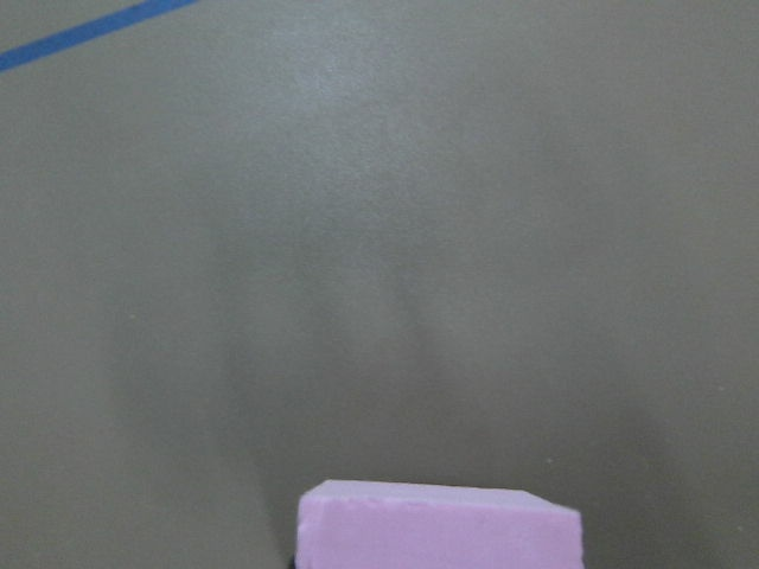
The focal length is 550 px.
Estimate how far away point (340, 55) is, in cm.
23.7
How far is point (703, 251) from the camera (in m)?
0.205
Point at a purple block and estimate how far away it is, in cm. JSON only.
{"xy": [354, 524], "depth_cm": 12.4}
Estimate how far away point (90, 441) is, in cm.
20.0
